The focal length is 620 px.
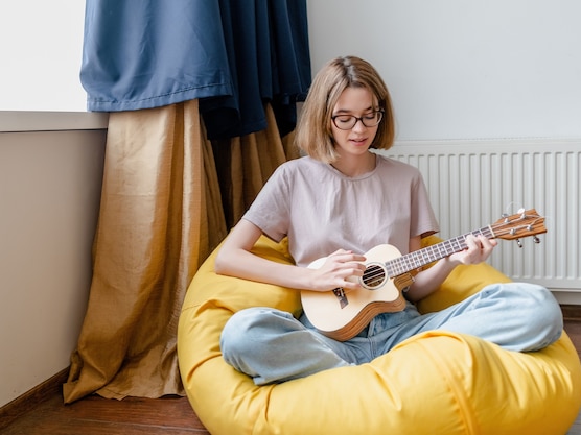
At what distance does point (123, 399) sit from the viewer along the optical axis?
5.42 ft

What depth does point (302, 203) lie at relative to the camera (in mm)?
1621

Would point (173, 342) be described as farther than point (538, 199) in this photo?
No

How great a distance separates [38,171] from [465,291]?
1.15m

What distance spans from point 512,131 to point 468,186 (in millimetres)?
251

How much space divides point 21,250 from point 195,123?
563mm

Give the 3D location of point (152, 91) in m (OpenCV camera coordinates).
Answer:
(-0.37, -0.34, 1.65)

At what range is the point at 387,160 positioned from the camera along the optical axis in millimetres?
1701

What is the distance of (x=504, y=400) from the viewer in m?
1.15

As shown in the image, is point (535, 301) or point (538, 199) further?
point (538, 199)

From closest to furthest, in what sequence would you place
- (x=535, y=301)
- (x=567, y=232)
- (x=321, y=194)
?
(x=535, y=301) < (x=321, y=194) < (x=567, y=232)

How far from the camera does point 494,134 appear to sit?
7.13 feet

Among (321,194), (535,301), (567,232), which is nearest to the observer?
(535,301)

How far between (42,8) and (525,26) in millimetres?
1559

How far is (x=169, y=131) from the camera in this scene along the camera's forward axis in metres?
1.69

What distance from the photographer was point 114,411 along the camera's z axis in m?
1.57

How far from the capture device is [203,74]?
5.30ft

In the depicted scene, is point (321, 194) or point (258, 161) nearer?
point (321, 194)

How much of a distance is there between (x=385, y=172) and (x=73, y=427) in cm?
101

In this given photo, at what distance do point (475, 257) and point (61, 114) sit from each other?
3.60ft

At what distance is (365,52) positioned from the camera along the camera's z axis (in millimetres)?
2245

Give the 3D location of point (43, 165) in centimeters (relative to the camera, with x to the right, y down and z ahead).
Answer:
(-64, -14, 159)

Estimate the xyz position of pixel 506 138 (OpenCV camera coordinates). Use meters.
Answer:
(0.74, -0.27, 2.14)
